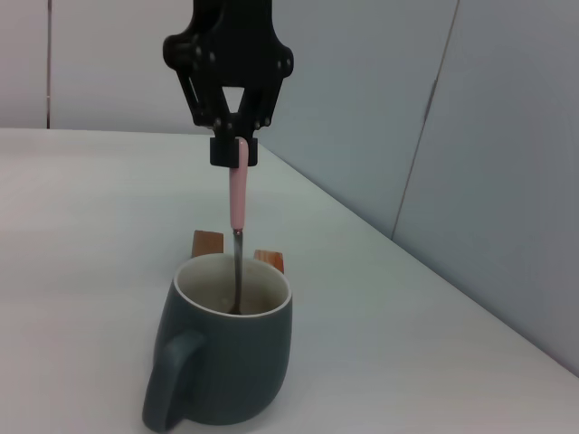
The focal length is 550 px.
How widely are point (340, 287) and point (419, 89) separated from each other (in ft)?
0.865

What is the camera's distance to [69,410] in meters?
0.353

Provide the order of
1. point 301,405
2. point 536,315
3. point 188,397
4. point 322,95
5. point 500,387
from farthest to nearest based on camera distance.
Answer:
point 322,95 → point 536,315 → point 500,387 → point 301,405 → point 188,397

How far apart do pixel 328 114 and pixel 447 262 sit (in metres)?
0.300

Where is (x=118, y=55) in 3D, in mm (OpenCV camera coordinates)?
(-284, -261, 885)

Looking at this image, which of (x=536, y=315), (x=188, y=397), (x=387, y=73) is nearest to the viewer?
(x=188, y=397)

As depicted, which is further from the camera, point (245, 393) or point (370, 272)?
point (370, 272)

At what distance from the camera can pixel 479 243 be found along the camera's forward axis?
1.942 ft

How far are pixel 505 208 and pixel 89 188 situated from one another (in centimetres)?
47.9

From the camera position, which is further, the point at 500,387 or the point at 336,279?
the point at 336,279

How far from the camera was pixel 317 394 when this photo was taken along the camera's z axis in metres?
0.412

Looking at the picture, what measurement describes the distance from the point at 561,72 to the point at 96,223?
485mm

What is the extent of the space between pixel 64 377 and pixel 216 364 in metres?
0.119

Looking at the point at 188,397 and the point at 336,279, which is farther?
the point at 336,279

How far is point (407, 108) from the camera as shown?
67.5cm

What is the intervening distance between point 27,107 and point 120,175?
263mm

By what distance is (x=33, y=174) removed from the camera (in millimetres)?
677

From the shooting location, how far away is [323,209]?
2.495 ft

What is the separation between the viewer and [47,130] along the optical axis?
833mm

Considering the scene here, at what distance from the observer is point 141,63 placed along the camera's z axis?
903 millimetres

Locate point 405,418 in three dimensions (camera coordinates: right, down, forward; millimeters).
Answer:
(81, 148, 407)

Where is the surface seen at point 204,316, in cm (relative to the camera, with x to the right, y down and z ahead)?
(-5.4, 5.9, 32.9)

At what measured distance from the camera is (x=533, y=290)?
53.9 cm
